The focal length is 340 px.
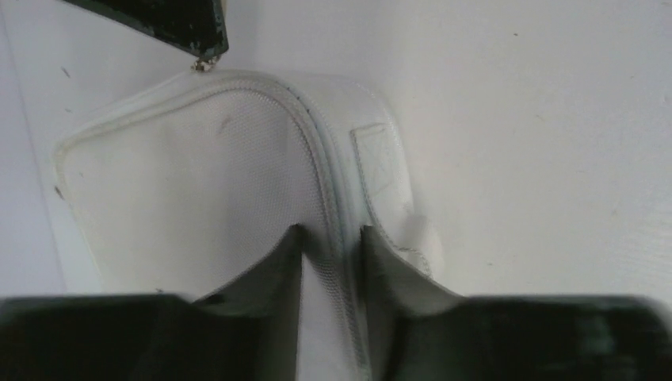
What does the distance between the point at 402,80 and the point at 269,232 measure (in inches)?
4.43

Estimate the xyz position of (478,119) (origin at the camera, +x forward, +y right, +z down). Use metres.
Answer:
(0.178, 0.073, -0.039)

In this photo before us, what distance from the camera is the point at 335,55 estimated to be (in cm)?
20.7

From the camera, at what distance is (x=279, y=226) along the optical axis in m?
0.144

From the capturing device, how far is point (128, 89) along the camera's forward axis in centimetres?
31.5

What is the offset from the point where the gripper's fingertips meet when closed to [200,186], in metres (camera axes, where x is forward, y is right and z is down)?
(0.013, -0.064, -0.020)

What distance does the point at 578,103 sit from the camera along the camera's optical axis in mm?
156

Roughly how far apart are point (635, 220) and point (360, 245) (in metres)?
0.132

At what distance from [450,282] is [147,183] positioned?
0.184 meters

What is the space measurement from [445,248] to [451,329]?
0.597ft

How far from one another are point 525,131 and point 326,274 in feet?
0.397

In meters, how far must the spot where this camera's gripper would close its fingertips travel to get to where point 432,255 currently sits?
0.085

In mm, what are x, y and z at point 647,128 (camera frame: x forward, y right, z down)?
(146, 133, -28)

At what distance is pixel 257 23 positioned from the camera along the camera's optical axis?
228 mm

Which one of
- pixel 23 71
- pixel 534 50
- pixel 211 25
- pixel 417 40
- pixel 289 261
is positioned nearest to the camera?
pixel 289 261

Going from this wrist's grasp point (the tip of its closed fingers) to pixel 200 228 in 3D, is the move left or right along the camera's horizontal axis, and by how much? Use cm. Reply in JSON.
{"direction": "left", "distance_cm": 6.8}

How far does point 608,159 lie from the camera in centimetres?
15.6

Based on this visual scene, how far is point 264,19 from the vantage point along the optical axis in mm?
225

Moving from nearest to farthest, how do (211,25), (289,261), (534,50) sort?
1. (289,261)
2. (211,25)
3. (534,50)

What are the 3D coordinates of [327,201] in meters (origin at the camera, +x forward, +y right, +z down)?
(0.126, -0.004, 0.003)

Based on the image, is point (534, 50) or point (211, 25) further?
point (534, 50)

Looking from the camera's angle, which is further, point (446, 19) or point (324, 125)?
point (446, 19)

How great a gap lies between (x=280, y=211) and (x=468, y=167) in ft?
0.353

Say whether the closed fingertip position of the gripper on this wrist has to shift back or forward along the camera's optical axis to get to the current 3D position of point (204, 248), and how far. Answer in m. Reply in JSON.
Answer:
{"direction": "forward", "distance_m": 0.025}

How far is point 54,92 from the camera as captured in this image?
15.13 inches

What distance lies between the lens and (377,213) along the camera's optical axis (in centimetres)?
14.4
